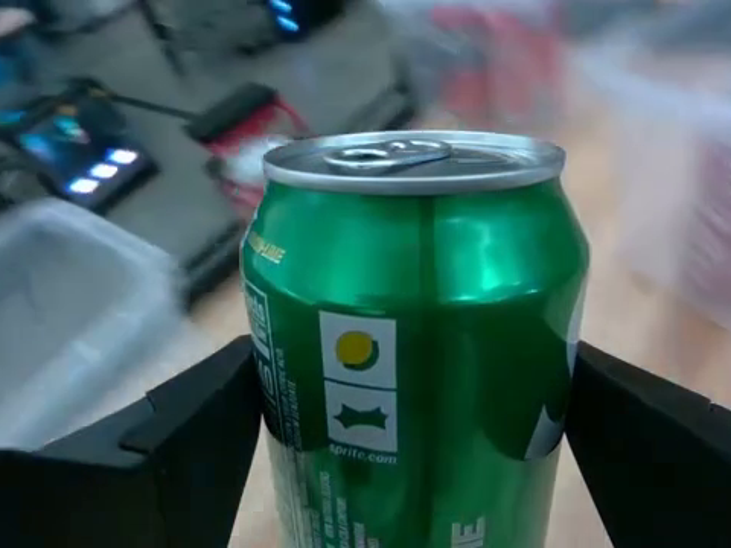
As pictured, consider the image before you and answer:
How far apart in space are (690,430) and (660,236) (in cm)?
35.1

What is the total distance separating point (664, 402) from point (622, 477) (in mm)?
15

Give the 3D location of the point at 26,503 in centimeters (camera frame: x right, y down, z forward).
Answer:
(-2.8, 1.9, 4.1)

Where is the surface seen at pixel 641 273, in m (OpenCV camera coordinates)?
(0.196, -0.001, 0.348)

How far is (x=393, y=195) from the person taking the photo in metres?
0.070

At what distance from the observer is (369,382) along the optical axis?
74mm

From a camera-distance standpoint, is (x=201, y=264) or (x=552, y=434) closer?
(x=552, y=434)

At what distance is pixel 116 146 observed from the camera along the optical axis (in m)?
2.495

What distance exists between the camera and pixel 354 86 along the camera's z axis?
2663mm

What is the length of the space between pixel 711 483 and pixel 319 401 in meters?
0.055

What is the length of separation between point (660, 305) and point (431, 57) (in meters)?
0.302

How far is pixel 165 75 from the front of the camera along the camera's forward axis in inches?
142.32

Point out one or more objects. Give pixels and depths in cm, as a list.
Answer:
- green soda can (414, 321): 6.9 cm

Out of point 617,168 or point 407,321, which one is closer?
point 407,321

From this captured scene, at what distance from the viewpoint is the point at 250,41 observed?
3493 mm

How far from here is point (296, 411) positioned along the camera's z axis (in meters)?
0.082

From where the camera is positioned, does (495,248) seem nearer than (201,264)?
Yes

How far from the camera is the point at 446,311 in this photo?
0.224 feet
